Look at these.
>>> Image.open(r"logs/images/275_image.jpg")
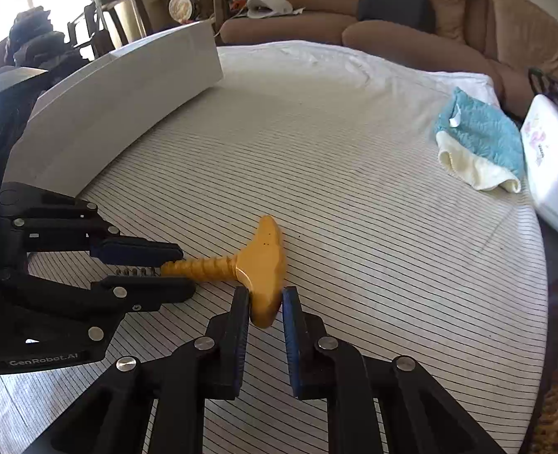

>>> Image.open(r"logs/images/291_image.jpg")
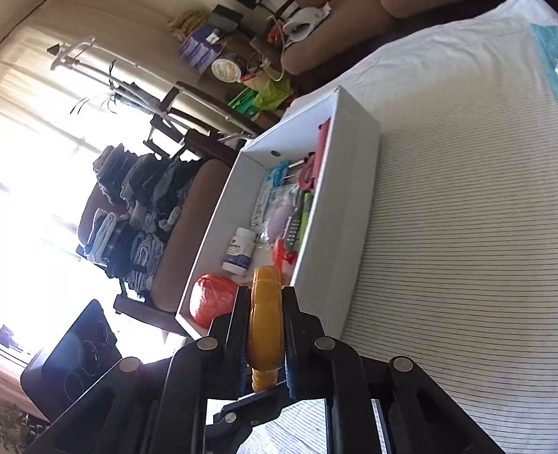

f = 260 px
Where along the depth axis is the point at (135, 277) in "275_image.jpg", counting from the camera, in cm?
11.9cm
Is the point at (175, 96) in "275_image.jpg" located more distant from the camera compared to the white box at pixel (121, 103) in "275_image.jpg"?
yes
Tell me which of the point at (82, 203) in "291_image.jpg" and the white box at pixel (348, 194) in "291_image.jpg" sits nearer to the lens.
the white box at pixel (348, 194) in "291_image.jpg"
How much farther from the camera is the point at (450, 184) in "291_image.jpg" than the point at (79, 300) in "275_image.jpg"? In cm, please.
16.4cm
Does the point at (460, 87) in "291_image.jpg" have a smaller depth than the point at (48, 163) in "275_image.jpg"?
no
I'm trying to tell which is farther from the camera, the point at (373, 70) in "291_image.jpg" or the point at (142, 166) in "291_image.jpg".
the point at (142, 166) in "291_image.jpg"
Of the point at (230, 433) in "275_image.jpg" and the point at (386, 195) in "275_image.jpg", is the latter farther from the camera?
yes
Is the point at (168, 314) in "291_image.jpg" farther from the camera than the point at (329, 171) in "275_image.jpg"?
yes
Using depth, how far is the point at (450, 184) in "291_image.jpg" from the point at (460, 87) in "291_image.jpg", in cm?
17.2cm
